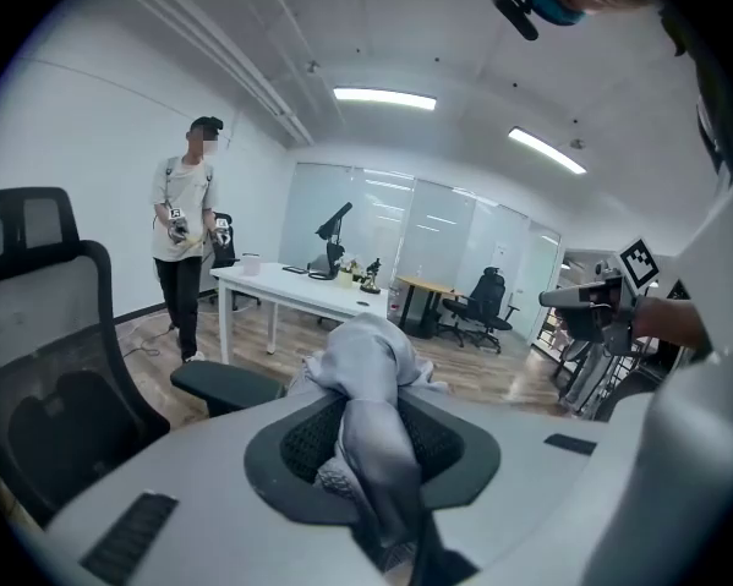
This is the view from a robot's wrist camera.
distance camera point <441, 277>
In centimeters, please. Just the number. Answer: 308
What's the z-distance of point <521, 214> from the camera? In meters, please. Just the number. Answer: 2.63
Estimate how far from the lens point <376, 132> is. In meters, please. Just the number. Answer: 2.72
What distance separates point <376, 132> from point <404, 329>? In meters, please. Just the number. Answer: 3.45
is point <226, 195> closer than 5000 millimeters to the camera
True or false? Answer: True
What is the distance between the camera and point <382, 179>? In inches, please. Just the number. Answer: 115
